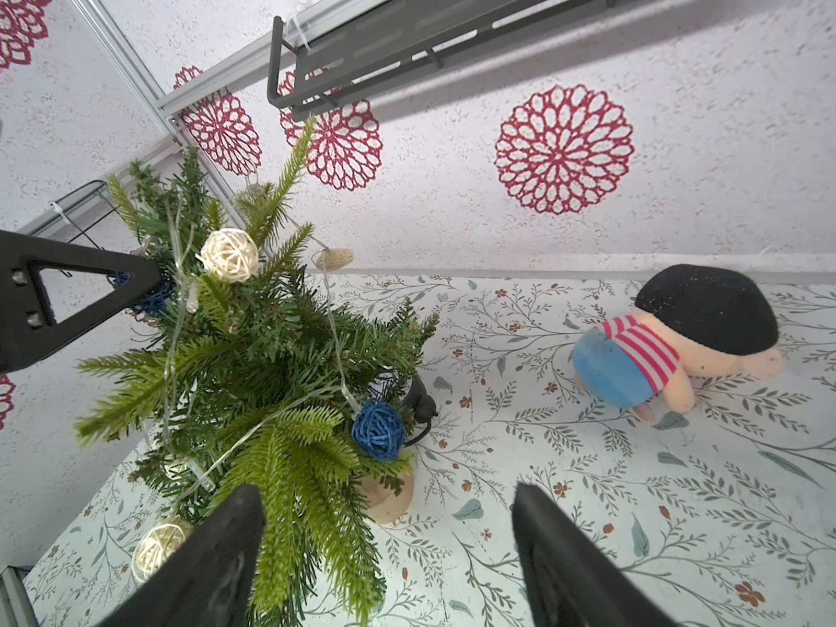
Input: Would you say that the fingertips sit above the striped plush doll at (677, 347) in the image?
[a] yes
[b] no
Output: b
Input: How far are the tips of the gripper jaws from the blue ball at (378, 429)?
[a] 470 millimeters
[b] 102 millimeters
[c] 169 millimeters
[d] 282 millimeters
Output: b
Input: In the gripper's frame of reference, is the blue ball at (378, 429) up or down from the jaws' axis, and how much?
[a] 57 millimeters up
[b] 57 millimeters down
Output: b
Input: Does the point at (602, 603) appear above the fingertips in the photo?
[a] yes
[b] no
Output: b
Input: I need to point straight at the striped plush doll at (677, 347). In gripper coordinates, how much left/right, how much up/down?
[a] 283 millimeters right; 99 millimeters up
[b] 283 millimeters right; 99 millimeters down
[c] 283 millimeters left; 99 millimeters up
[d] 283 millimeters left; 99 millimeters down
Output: b
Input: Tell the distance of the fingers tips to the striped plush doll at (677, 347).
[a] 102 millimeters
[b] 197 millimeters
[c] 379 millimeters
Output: c
